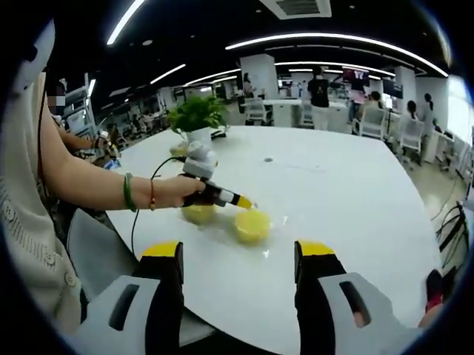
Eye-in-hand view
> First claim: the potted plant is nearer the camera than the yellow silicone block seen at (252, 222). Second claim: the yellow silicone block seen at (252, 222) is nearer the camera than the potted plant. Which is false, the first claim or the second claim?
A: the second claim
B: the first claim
B
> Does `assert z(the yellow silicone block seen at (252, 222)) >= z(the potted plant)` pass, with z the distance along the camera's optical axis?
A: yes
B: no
B
